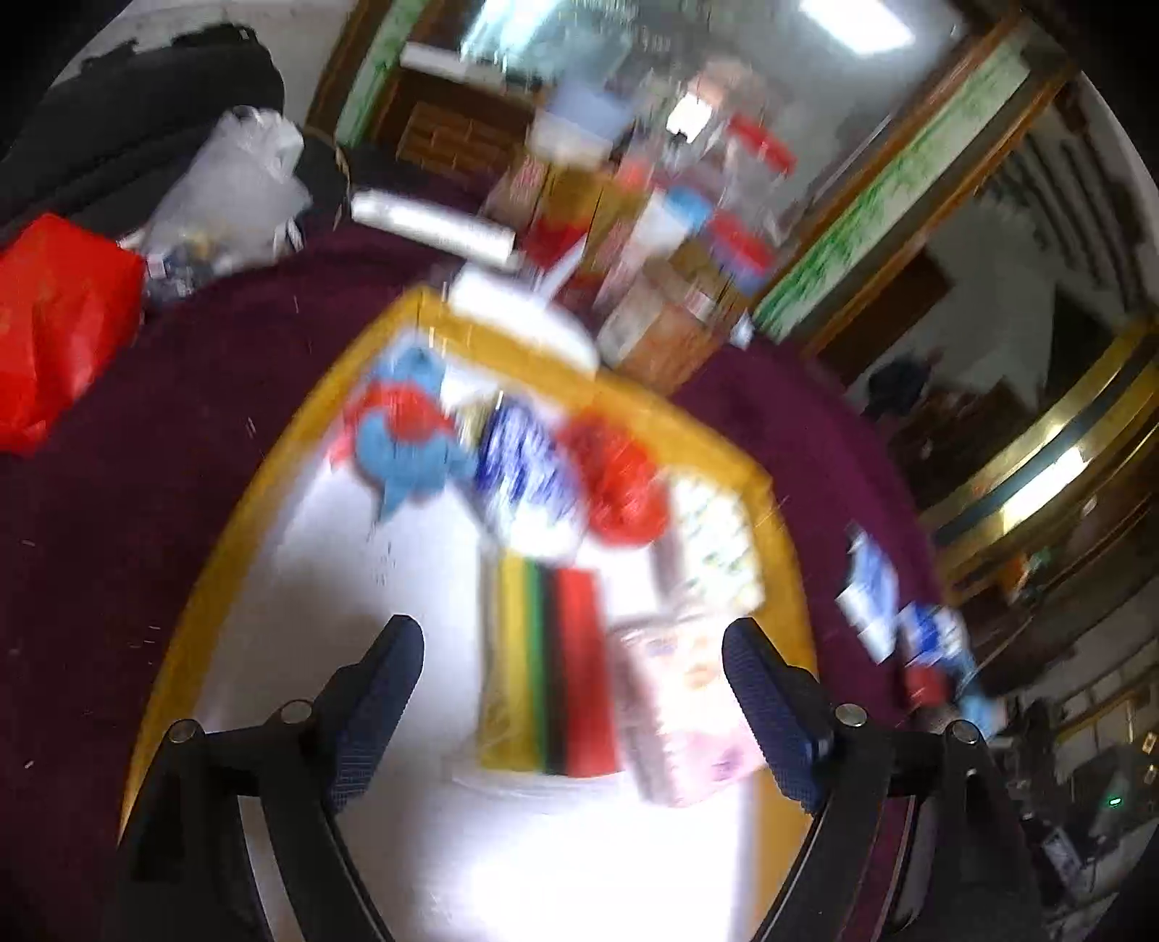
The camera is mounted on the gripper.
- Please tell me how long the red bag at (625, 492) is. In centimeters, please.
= 6.9
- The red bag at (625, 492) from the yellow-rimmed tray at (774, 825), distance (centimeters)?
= 17.7
